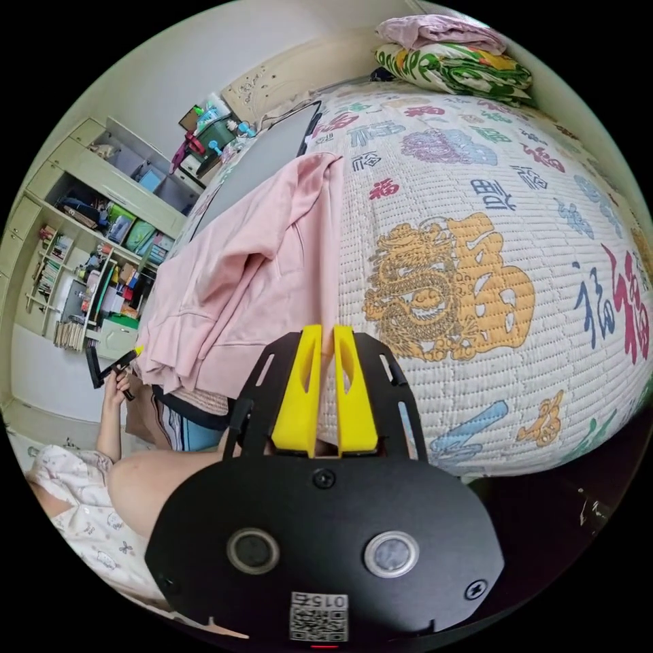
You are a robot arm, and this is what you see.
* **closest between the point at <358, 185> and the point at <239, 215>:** The point at <358, 185>
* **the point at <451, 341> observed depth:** 6 in
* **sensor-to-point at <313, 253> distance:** 10 in
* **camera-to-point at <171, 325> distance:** 13 in
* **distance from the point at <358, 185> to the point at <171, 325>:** 18 in
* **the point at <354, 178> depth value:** 11 in
